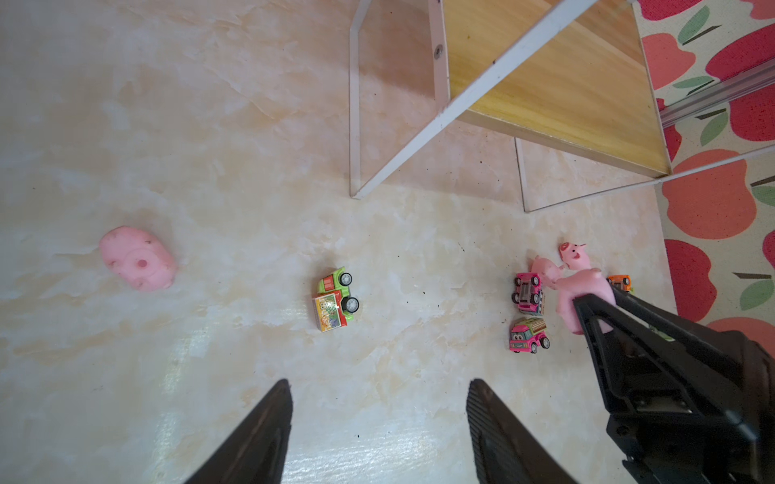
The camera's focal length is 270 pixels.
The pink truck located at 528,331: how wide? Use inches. 1.8 inches
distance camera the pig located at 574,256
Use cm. 42.0 centimetres
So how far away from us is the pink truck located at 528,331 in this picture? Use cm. 34.3 centimetres
